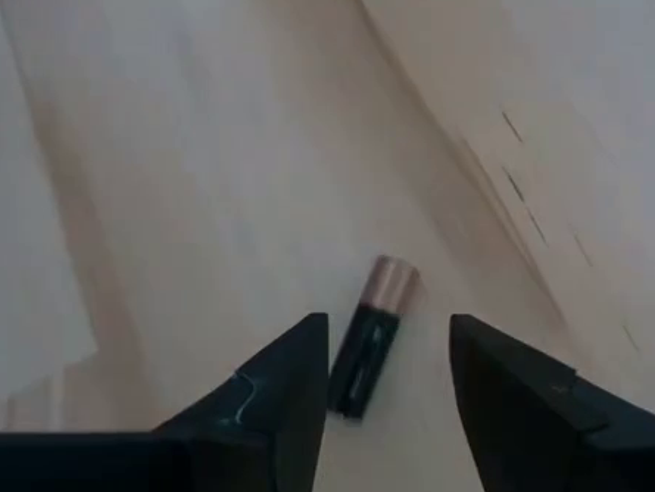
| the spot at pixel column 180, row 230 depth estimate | 6.7 inches |
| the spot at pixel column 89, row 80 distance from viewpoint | 7.7 inches |
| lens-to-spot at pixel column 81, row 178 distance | 7.2 inches |
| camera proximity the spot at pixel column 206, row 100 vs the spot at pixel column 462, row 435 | the spot at pixel column 462, row 435 |
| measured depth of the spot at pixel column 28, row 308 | 6.7 inches |
